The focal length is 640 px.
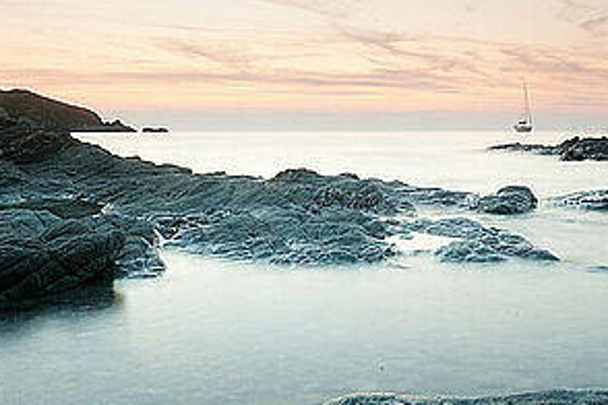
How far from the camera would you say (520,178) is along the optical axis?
5371 cm

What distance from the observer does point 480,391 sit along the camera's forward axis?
372 inches

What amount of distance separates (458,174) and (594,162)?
26.4 meters

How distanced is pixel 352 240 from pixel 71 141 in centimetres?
2511

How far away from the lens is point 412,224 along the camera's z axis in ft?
86.8

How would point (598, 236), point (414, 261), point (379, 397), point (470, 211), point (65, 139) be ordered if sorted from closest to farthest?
1. point (379, 397)
2. point (414, 261)
3. point (598, 236)
4. point (470, 211)
5. point (65, 139)

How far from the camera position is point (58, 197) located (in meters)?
29.1

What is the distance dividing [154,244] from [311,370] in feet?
44.3

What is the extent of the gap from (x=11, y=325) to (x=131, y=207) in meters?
17.5

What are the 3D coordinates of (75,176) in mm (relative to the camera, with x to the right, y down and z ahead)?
(-12175, -1384, 36476)

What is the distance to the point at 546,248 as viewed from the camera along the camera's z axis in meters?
21.3

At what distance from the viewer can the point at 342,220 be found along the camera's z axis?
24142mm

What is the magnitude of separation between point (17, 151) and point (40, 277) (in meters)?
24.5

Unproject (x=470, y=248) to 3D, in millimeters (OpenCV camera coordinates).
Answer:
(5374, 1496, 19991)

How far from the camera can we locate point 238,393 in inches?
392

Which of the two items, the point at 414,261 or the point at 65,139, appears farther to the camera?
the point at 65,139

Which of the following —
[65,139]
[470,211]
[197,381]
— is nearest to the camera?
[197,381]

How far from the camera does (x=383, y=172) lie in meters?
61.8

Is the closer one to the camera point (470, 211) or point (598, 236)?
point (598, 236)

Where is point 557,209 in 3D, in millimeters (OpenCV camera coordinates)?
(13333, 388, 32230)

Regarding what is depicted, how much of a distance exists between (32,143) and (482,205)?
2573 cm

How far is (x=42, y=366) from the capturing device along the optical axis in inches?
443

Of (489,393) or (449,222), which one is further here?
(449,222)
